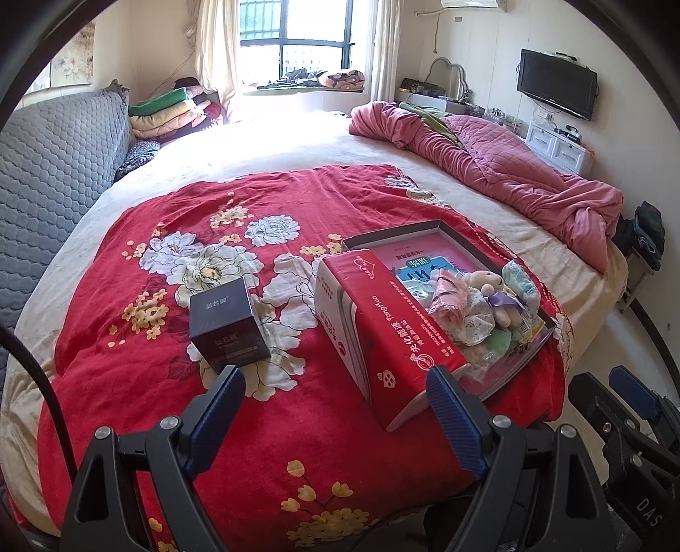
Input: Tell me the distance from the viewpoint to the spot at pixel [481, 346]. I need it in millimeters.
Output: 258 mm
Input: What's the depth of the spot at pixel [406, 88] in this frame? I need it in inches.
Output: 93.9 in
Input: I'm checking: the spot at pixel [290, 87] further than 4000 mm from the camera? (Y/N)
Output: N
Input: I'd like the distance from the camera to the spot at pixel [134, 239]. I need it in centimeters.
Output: 44.3 cm
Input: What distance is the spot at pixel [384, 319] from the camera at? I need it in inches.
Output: 9.1 in
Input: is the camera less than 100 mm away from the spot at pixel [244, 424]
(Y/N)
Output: N
